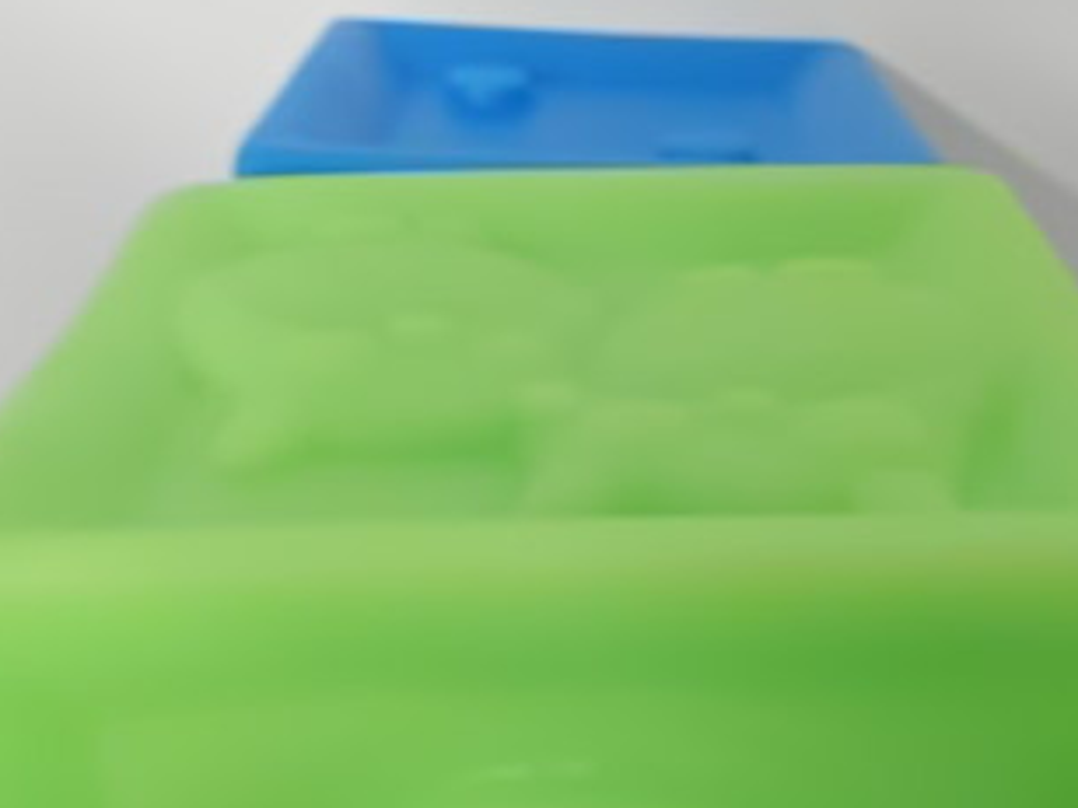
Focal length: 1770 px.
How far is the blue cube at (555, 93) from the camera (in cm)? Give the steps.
Real size ~ 5.4 cm
Endpoints: (276, 98), (885, 88)
Size in the image = sqrt((885 - 276)**2 + (98 - 88)**2) = 609 px
Depth = focal length * real size / size in the image = 1770 * 5.4 / 609 = 15.7 cm
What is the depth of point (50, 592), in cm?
7.3
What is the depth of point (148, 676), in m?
0.07
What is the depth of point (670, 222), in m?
0.11
